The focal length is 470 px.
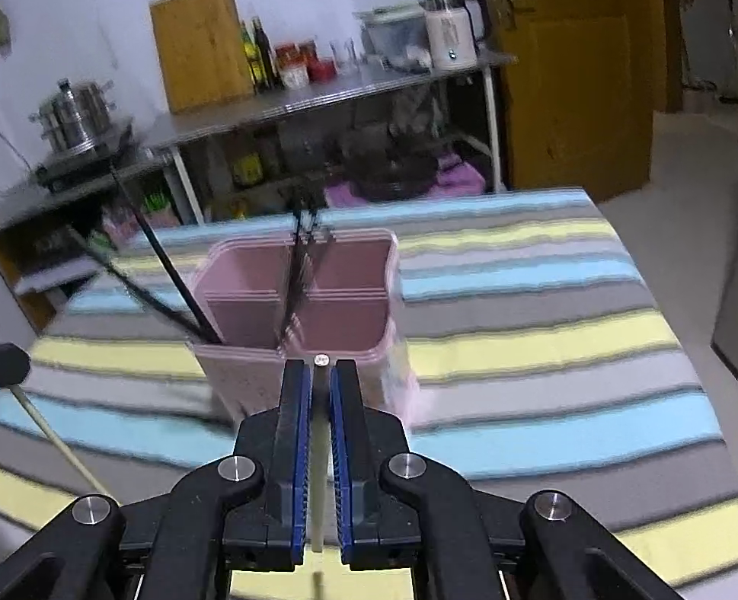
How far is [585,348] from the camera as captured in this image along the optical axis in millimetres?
380

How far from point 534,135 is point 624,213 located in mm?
579

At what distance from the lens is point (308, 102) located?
124.3cm

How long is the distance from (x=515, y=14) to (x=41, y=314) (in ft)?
6.479

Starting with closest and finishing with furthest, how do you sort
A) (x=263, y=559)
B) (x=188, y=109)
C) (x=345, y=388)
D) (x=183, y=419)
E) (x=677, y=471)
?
(x=263, y=559) → (x=345, y=388) → (x=677, y=471) → (x=183, y=419) → (x=188, y=109)

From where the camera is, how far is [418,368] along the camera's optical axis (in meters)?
0.407

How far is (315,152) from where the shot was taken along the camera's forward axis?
1.639 metres

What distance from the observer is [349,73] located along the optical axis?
147.8 centimetres

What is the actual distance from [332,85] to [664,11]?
259.3 centimetres

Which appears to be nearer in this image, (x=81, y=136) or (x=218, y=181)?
(x=81, y=136)

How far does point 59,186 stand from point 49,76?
1.795ft

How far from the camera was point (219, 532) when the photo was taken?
2.58 inches

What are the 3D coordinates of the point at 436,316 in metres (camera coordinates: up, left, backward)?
(-0.016, -0.066, -0.455)

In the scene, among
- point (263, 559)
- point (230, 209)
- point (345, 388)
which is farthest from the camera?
point (230, 209)

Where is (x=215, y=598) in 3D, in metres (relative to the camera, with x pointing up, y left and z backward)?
(-0.044, 0.020, -0.055)

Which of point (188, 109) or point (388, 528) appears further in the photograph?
point (188, 109)

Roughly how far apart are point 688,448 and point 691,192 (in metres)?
2.153

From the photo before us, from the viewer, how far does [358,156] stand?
164.4cm

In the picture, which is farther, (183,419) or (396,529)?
(183,419)

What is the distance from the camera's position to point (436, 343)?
1.403 feet

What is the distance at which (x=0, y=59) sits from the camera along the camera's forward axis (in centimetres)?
117.1

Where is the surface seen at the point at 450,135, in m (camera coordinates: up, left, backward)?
(0.613, -0.320, -1.685)

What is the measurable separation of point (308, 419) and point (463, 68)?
1.408m
